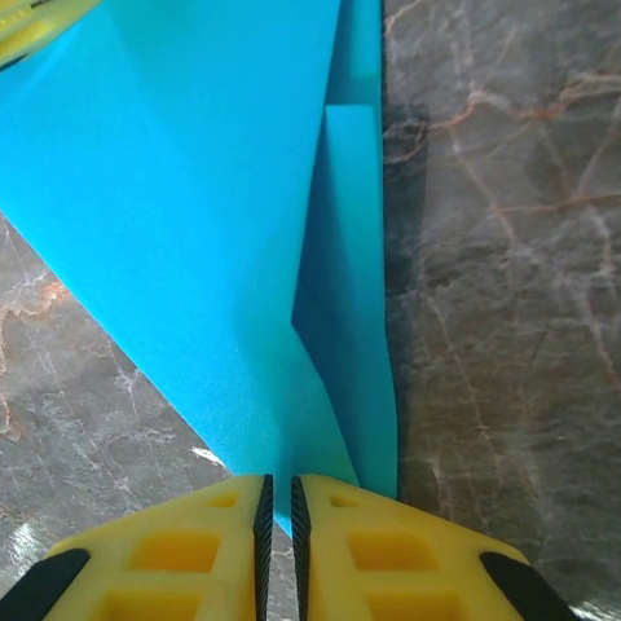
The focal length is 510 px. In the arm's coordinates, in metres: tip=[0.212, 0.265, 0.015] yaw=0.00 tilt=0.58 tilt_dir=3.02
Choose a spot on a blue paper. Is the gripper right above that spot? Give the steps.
Blue paper: pixel (145, 149)
Where the gripper would land: (288, 494)
Error right in the picture ≈ -0.027 m
Error up in the picture ≈ 0.061 m
Picture right, in the arm's axes = (cos(yaw), sin(yaw)) = (cos(0.00), sin(0.00)) = (1.000, 0.000)
Picture up, in the arm's axes = (-sin(yaw), cos(yaw)) = (0.000, 1.000)
Move = error right · picture right + error up · picture up = -0.027 · (1.000, 0.000) + 0.061 · (0.000, 1.000) = (-0.027, 0.061) m
Target = tip + move = (0.212, 0.265) + (-0.027, 0.061) = (0.185, 0.326) m
Distance to move = √((-0.027)² + 0.061²) = 0.067 m
Lined up (within 0.02 m)? 0.067 ≥ 0.02, so no
